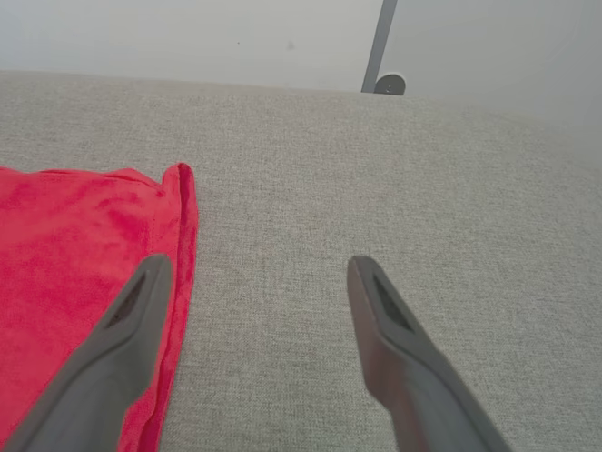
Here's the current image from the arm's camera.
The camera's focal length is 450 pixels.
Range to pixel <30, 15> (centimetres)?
Approx. 47.9 cm.
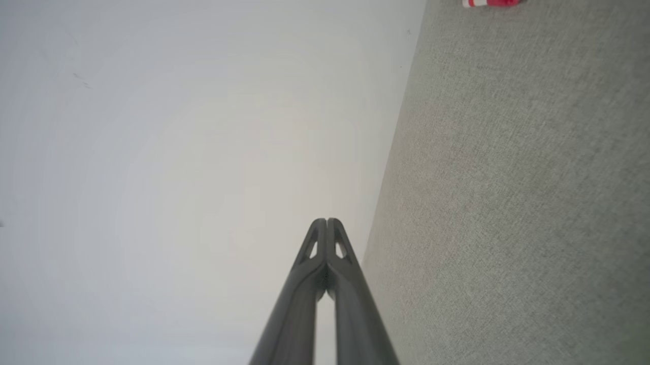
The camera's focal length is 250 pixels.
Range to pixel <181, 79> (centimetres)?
Approx. 46.2 cm.
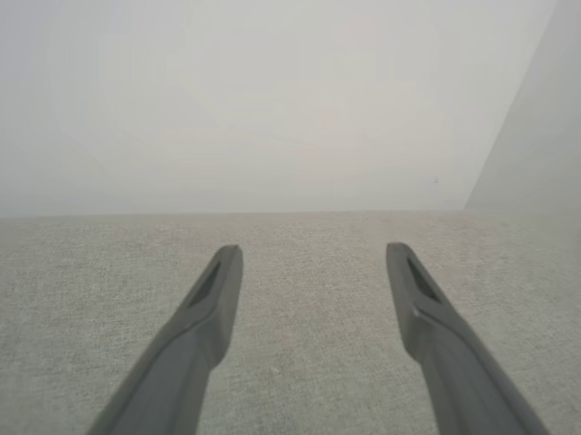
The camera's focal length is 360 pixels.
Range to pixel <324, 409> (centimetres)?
Approx. 17.5 cm.
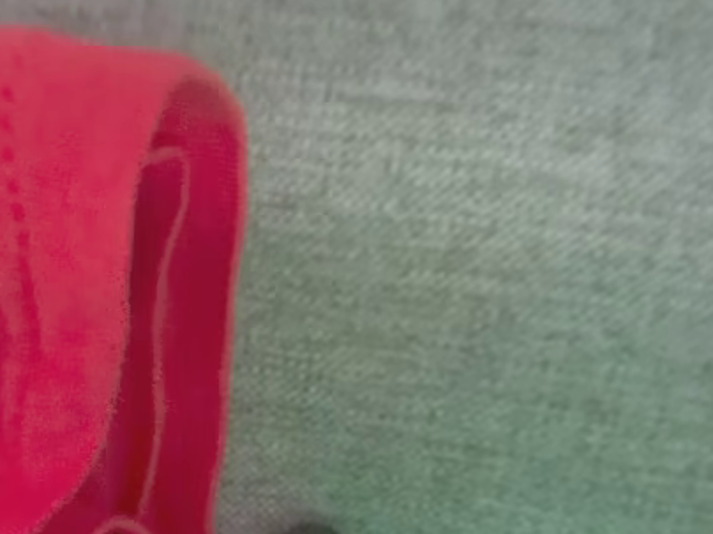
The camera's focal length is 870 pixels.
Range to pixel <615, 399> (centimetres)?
Approx. 9.4 cm.
